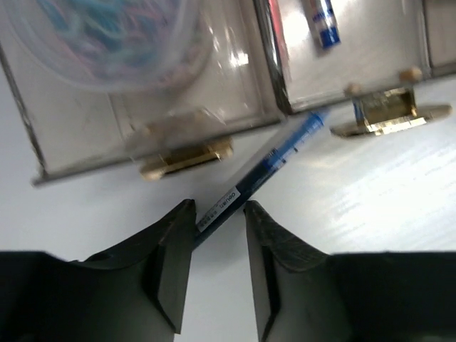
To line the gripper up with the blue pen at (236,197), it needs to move 1 cm right.
